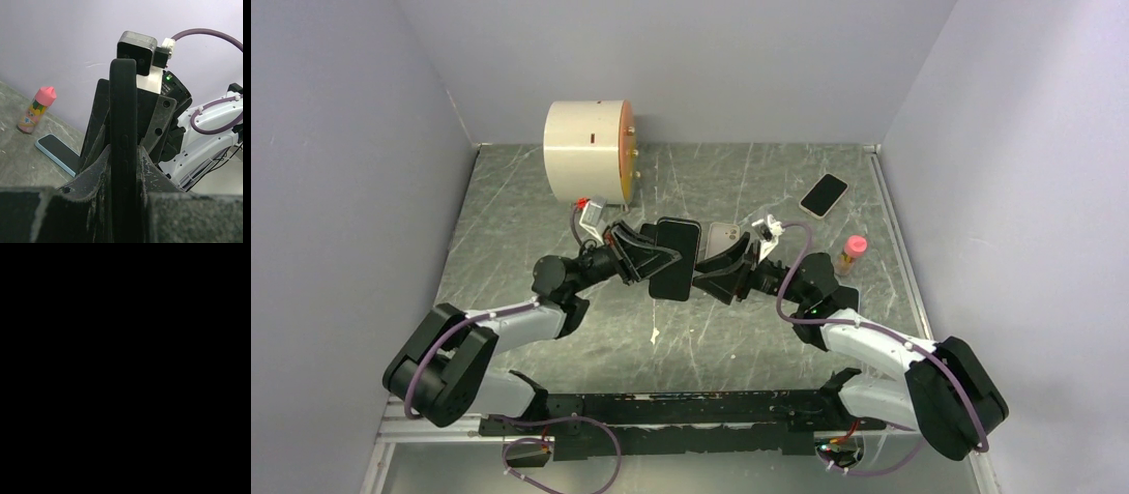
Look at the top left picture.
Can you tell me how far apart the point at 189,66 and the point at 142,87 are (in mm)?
511

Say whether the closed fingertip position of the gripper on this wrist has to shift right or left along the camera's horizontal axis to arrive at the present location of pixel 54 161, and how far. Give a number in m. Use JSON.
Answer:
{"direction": "left", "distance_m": 0.167}

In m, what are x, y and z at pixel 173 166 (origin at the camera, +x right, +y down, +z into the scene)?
(0.119, 0.104, 0.492)

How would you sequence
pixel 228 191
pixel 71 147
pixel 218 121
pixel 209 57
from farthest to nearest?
pixel 228 191 → pixel 209 57 → pixel 71 147 → pixel 218 121

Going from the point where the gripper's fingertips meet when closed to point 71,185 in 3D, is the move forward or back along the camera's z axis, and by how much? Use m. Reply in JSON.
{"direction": "back", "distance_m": 0.067}

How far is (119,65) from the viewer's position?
0.09 m

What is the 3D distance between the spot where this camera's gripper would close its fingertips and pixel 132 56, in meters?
0.14

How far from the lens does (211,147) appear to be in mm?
489

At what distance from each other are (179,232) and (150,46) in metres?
0.23

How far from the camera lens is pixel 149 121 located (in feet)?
0.77

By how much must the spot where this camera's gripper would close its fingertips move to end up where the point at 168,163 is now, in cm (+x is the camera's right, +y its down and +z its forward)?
(10.4, 7.8, 34.5)

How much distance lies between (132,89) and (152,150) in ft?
0.51

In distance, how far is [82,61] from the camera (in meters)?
0.71

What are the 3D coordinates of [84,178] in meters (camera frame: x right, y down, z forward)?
(-0.015, 0.023, 0.090)

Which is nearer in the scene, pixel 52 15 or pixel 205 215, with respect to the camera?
pixel 205 215

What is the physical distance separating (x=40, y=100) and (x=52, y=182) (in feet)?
0.63

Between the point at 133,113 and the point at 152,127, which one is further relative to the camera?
the point at 152,127

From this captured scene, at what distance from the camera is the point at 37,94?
1.732 ft

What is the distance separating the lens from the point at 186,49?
27.02 inches

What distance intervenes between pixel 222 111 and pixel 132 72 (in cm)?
38.6

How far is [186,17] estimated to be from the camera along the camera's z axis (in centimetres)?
65.0

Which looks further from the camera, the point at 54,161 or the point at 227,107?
the point at 54,161

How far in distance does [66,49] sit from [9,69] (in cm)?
20.2

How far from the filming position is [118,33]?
67.1 centimetres

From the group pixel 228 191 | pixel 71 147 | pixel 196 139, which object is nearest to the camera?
pixel 196 139

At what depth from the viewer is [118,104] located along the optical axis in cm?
9.0

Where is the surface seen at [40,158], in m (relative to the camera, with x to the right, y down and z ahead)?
(-0.190, 0.086, 0.526)
